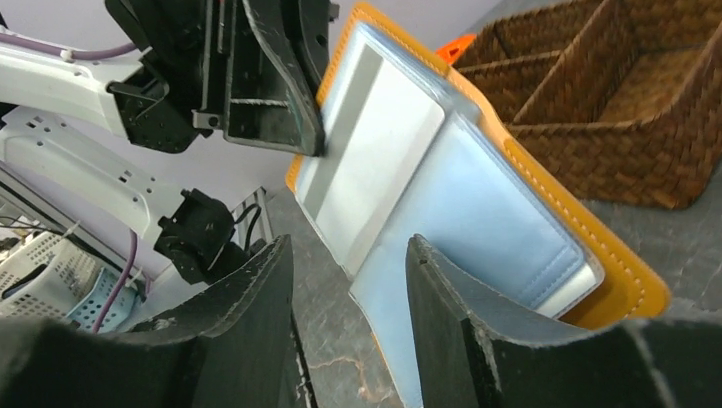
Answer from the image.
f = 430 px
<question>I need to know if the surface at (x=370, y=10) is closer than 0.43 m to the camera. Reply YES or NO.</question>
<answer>YES.</answer>
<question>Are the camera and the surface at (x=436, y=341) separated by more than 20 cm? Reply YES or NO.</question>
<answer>NO.</answer>
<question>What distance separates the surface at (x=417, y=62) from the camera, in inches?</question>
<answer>Its depth is about 6.0 in.</answer>
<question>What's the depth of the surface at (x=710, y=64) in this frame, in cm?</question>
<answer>Somewhere near 27.3 cm.</answer>
